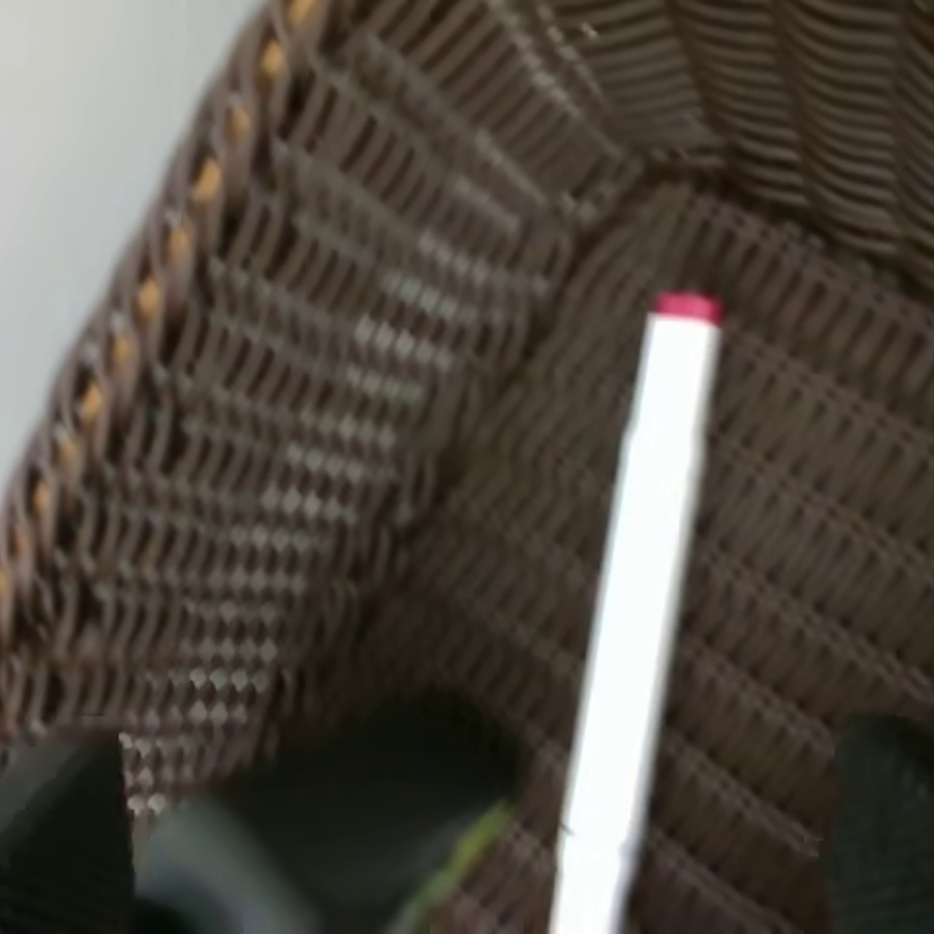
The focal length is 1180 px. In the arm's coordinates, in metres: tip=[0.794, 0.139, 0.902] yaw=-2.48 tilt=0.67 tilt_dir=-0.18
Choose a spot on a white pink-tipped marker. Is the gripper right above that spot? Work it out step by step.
White pink-tipped marker: pixel (639, 604)
Where the gripper would land: (772, 658)
Error right in the image ≈ -0.023 m
Error up in the image ≈ 0.011 m
Image right, in the arm's axes = (cos(yaw), sin(yaw)) = (cos(-2.48), sin(-2.48)) = (-0.789, -0.614)
Image up, in the arm's axes = (-sin(yaw), cos(yaw)) = (0.614, -0.789)
Move = error right * image right + error up * image up = -0.023 * (-0.789, -0.614) + 0.011 * (0.614, -0.789) = (0.025, 0.005) m
New position = tip + move = (0.794, 0.139) + (0.025, 0.005) = (0.819, 0.144) m
Length of the move = sqrt(0.025^2 + 0.005^2) = 0.025 m
Lined up (within 0.02 m)? 0.025 >= 0.02, so no
